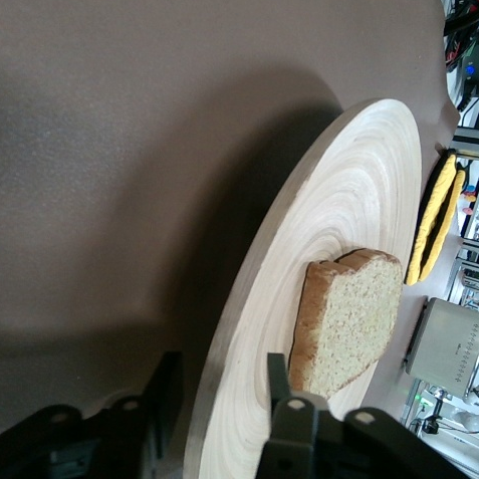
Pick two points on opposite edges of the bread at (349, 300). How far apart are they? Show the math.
Actual size: about 11.8 cm
Opposite edges: (332, 395), (359, 249)
Size in pixels = sqrt((359 - 332)^2 + (395 - 249)^2) = 148 px
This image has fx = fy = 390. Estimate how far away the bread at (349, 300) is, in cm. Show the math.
Distance = focal length * actual size / size in pixels = 390 * 11.8 / 148 = 31.1 cm
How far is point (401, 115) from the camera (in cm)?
23.8
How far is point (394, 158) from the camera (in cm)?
28.1
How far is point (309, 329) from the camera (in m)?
0.265
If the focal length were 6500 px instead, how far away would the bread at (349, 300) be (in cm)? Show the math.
Distance = focal length * actual size / size in pixels = 6500 * 11.8 / 148 = 518.2 cm
